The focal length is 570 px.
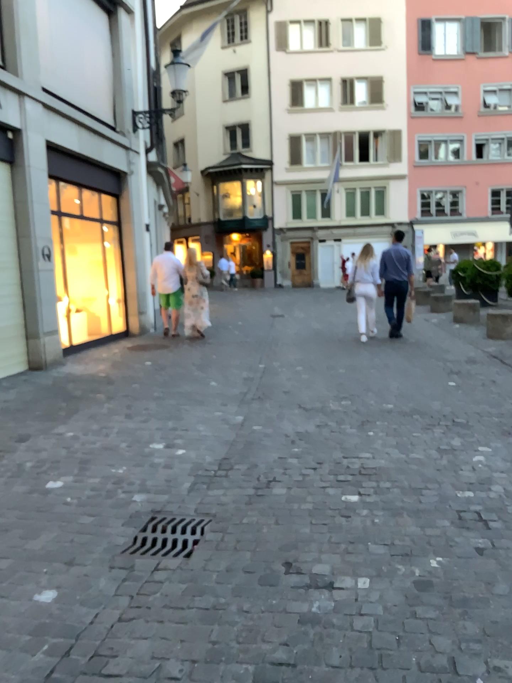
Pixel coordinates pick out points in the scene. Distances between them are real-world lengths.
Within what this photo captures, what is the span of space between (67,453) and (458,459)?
277cm

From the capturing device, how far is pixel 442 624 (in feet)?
6.91

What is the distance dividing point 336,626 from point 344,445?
2138 millimetres

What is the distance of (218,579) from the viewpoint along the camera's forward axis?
2516 millimetres

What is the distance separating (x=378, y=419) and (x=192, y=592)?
2.75 metres

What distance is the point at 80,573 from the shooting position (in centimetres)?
261

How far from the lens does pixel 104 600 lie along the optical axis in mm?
2396

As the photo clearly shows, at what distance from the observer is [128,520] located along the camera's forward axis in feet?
10.4

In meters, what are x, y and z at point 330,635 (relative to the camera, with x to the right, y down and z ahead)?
(0.27, 1.09, 2.08)

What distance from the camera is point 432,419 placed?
15.5 feet

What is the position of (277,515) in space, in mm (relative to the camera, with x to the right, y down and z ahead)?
(123, 991, 3143)

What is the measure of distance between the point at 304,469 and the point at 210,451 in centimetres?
82

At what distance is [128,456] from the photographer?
4.18m

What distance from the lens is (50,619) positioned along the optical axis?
2.28m

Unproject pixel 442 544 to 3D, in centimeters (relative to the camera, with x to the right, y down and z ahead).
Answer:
(88, 99, 269)

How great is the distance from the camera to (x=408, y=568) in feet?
8.21
